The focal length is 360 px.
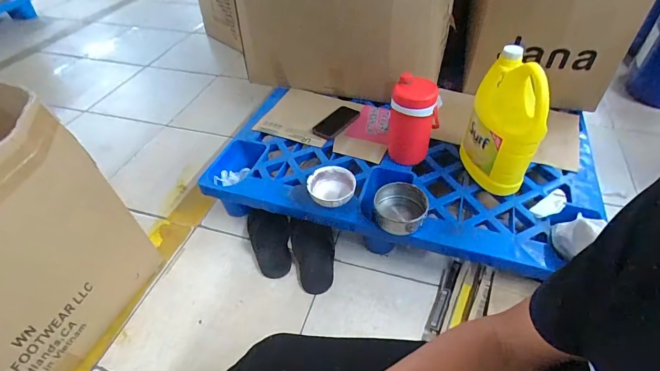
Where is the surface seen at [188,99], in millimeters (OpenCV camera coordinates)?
(-640, -391, 1644)

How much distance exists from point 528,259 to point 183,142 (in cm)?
118.6

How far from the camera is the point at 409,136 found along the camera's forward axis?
3.352 ft

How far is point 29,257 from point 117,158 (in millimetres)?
898

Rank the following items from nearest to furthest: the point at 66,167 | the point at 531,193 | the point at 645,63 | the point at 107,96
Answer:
the point at 66,167
the point at 531,193
the point at 645,63
the point at 107,96

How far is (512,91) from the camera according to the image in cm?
77.1

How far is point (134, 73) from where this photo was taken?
1757mm

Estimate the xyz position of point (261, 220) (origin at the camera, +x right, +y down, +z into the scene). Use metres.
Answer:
(-0.197, 0.101, 1.053)

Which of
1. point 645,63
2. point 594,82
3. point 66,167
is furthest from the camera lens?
point 645,63

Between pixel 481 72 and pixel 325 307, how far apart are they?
867 mm

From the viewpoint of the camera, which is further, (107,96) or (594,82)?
(107,96)

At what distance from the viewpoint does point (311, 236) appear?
100.3cm

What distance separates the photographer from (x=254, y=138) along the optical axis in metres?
1.12

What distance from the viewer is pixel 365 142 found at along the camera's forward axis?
41.85 inches

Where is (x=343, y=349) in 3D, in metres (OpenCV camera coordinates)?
(0.021, 0.252, 0.559)

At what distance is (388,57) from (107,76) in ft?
4.16

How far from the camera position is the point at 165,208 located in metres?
1.15

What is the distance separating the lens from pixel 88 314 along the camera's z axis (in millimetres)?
745

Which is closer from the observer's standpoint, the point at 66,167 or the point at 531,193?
the point at 66,167

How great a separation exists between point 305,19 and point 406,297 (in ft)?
3.12

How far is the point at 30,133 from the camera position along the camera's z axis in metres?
0.53

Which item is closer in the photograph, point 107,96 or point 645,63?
point 645,63

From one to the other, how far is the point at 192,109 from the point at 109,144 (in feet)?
1.17
